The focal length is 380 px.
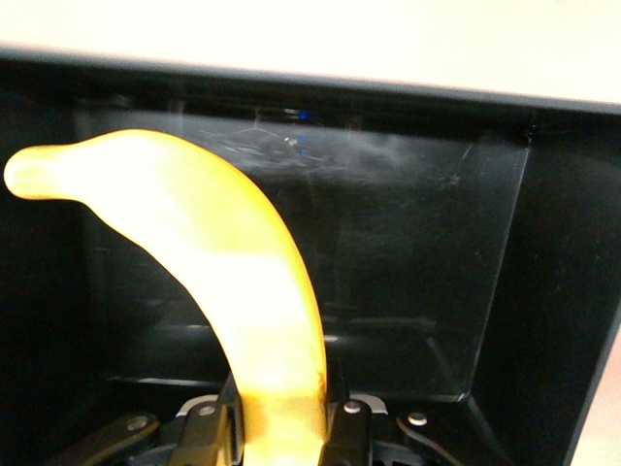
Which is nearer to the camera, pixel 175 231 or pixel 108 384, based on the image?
pixel 175 231

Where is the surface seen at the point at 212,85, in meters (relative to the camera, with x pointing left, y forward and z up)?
(0.048, 0.179, 0.072)

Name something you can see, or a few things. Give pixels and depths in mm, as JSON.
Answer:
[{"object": "banana", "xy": [243, 272], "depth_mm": 114}]

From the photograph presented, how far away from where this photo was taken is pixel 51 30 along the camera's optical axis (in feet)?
0.752

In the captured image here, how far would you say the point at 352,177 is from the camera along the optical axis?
0.846ft

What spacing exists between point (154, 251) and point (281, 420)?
73mm

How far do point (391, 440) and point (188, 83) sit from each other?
16.7 centimetres

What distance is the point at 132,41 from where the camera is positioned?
0.231 metres

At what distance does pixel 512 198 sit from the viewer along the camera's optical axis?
10.38 inches

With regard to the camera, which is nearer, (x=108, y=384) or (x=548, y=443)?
(x=548, y=443)

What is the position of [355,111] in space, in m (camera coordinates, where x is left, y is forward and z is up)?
(-0.026, 0.235, 0.079)

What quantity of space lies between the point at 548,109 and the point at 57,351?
30.8cm

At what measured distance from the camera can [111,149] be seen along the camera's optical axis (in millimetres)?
109

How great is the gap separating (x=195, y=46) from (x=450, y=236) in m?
0.213

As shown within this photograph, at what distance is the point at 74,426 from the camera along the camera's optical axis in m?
0.252

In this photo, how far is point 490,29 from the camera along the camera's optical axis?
23.3 cm

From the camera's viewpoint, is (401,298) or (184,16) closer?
(184,16)

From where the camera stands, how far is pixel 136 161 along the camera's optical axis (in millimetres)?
108
